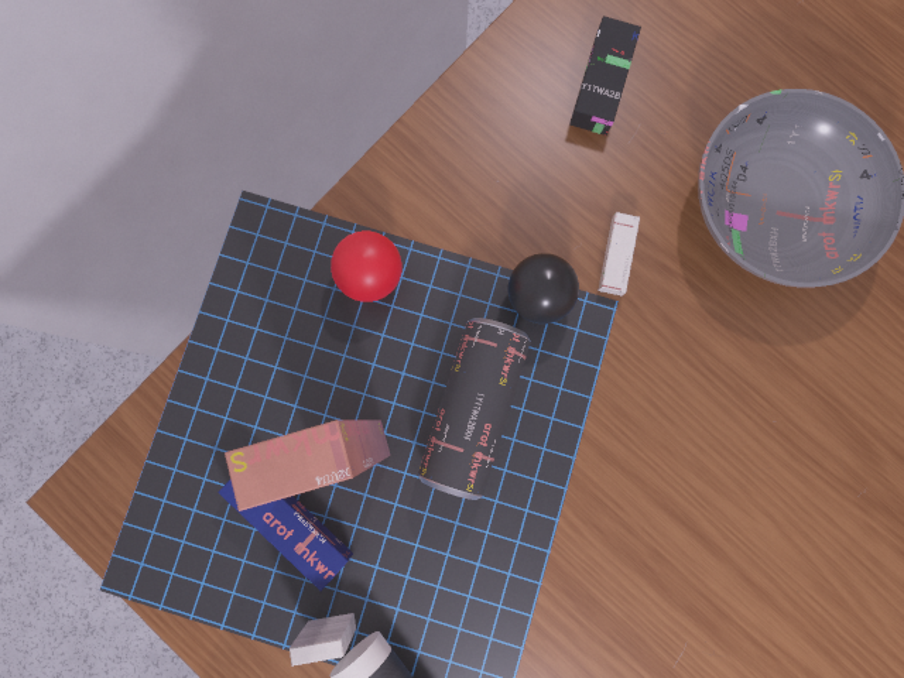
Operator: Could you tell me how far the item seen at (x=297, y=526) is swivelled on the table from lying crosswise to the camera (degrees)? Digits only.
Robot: 42
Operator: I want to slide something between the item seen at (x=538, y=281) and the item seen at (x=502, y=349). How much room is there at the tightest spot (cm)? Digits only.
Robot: 1.2
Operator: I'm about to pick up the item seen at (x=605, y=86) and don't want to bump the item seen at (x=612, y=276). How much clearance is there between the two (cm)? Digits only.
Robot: 7.4
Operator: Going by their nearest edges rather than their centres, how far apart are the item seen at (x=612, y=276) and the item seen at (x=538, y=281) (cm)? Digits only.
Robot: 2.5
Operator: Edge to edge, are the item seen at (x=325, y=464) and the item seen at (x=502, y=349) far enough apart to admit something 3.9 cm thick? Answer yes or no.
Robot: no
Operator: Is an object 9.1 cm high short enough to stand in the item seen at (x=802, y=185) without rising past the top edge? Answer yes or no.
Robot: no
